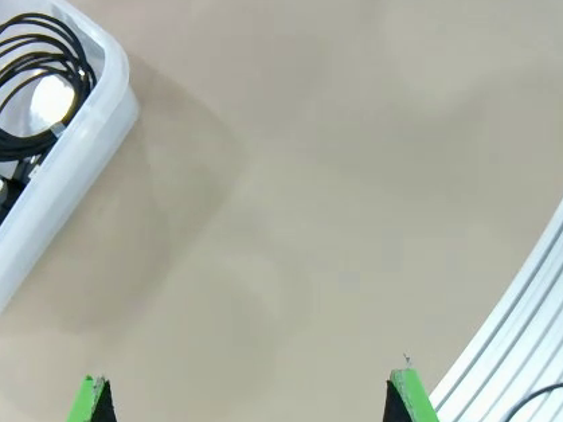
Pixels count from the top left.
pixel column 358, row 238 or pixel column 394, row 403 farther away ... Pixel column 358, row 238
camera-to-pixel column 560, row 132 distance ... 41 centimeters
pixel column 539, row 2 depth ... 43 centimeters
pixel column 42, row 289 / pixel column 539, row 2 distance ... 57 centimeters
